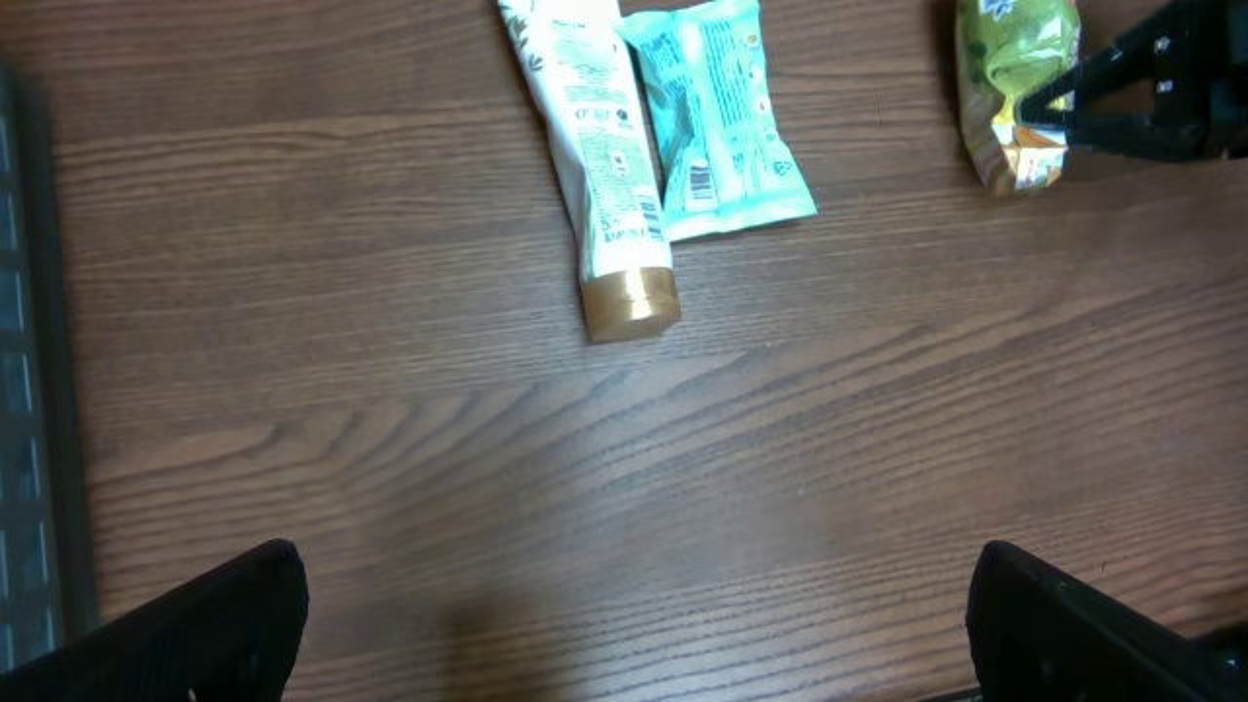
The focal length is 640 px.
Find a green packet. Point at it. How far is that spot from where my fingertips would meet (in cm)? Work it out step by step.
Where the fingertips would meet: pixel (620, 576), depth ≈ 9.5 cm
Green packet: pixel (738, 188), depth ≈ 34.1 cm
Ahead = object depth - fingertip depth = 34.1 - 9.5 = 24.6 cm
Right of the fingertips ≈ 6.1 cm
Down from the fingertips ≈ -12.2 cm
Straight-line distance = √(ahead² + right² + down²) = √(24.6² + 6.1² + (-12.2)²) = 28.1 cm
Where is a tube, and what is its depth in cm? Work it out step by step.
Position in the image: (560, 30)
Edge pixels: (555, 172), (648, 151)
Span in pixels = √((648 - 555)² + (172 - 151)²) = 95 px
Physical span ≈ 5.0 cm
Distance = focal length × physical span / span in pixels = 640 × 5.0 / 95 = 33.7 cm
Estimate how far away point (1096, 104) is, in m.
0.371
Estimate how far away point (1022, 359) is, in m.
0.375
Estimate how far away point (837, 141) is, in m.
0.375
